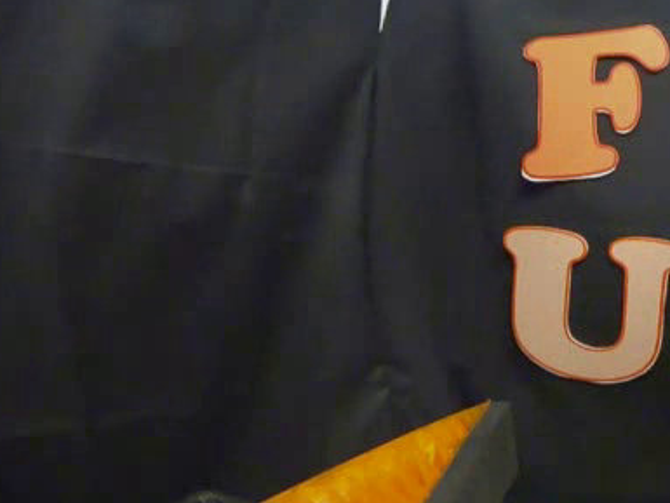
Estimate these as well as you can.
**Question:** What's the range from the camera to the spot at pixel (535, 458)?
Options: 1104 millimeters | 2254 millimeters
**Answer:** 1104 millimeters

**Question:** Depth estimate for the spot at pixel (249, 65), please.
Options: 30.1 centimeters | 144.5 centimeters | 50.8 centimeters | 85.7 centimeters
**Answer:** 85.7 centimeters

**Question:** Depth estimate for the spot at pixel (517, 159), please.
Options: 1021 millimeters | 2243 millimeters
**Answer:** 1021 millimeters

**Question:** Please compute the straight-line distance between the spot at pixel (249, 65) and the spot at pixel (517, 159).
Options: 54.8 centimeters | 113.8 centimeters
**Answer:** 54.8 centimeters

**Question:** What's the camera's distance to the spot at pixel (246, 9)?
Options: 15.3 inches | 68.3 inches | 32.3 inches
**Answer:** 32.3 inches

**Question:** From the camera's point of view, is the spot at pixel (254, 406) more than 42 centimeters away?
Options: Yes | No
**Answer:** Yes

